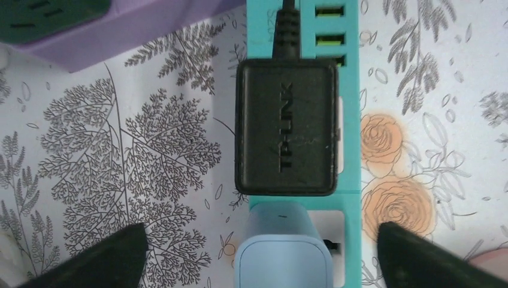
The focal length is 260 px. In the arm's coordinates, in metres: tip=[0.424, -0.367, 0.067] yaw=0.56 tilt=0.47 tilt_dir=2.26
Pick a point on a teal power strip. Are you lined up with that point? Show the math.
Teal power strip: pixel (350, 150)
Spot straight below the gripper: (260, 237)
Gap right in the image ≈ 0.038 m
Gap up in the image ≈ 0.030 m
Image right, in the arm's axes = (cos(yaw), sin(yaw)) = (cos(0.56), sin(0.56)) = (0.847, 0.531)
Image up, in the arm's axes = (-sin(yaw), cos(yaw)) = (-0.531, 0.847)
Move = gap right · image right + gap up · image up = 0.038 · (0.847, 0.531) + 0.030 · (-0.531, 0.847) = (0.016, 0.046) m
New position = tip + move = (0.424, -0.367) + (0.016, 0.046) = (0.440, -0.321) m
Distance to move = √(0.016² + 0.046²) = 0.049 m
Lined up (within 0.02 m)? 0.049 ≥ 0.02, so no
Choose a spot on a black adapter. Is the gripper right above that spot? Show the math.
Black adapter: pixel (284, 123)
Spot straight below the gripper: (260, 237)
Gap right in the image ≈ 0.009 m
Gap up in the image ≈ 0.038 m
Image right, in the arm's axes = (cos(yaw), sin(yaw)) = (cos(0.56), sin(0.56)) = (0.847, 0.531)
Image up, in the arm's axes = (-sin(yaw), cos(yaw)) = (-0.531, 0.847)
Move = gap right · image right + gap up · image up = 0.009 · (0.847, 0.531) + 0.038 · (-0.531, 0.847) = (-0.013, 0.037) m
New position = tip + move = (0.424, -0.367) + (-0.013, 0.037) = (0.411, -0.330) m
Distance to move = √((-0.013)² + 0.037²) = 0.039 m
Lined up (within 0.02 m)? 0.039 ≥ 0.02, so no
